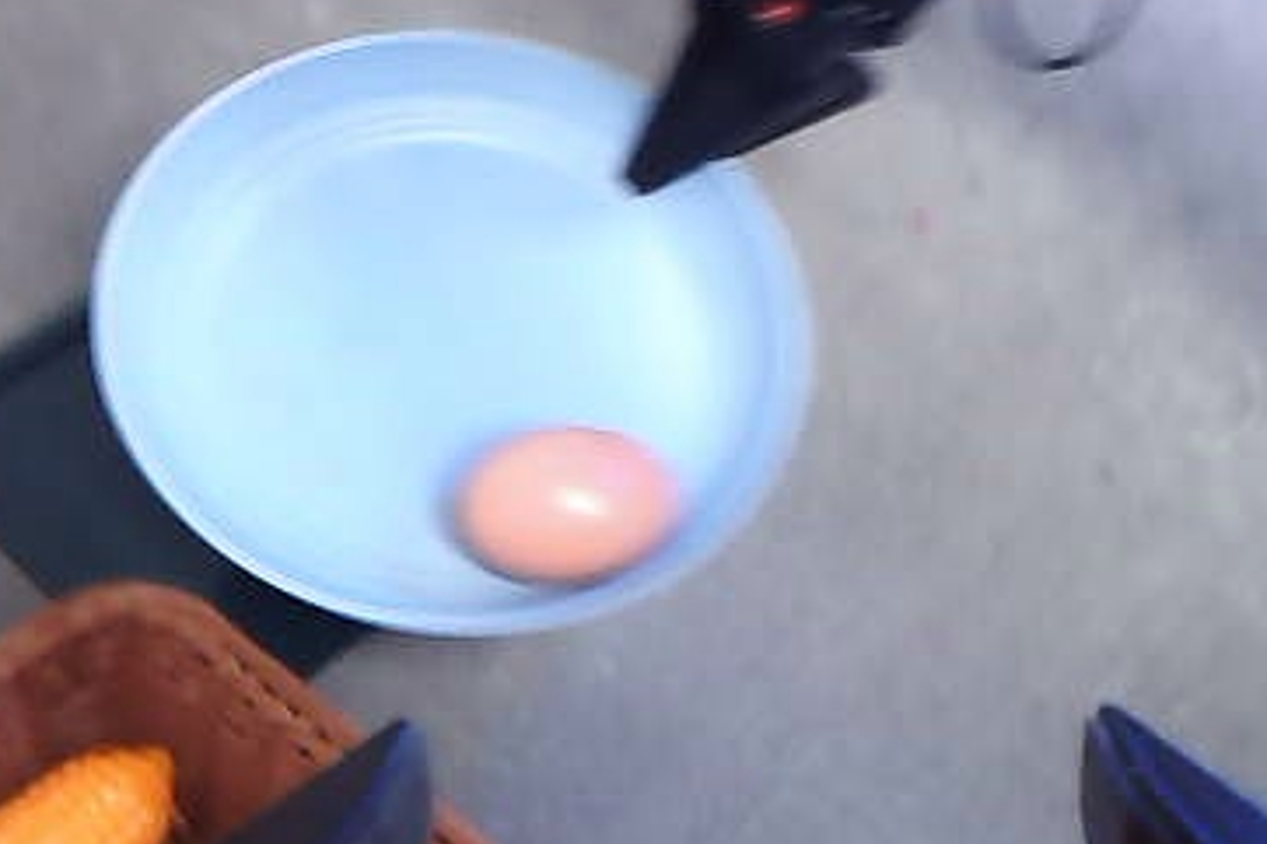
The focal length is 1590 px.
how long is the thing, the pinkish-brown egg
Options: 2 cm | 4 cm | 7 cm
7 cm

In the real world, how wide is the pinkish-brown egg?
Options: 5 cm | 3 cm
5 cm

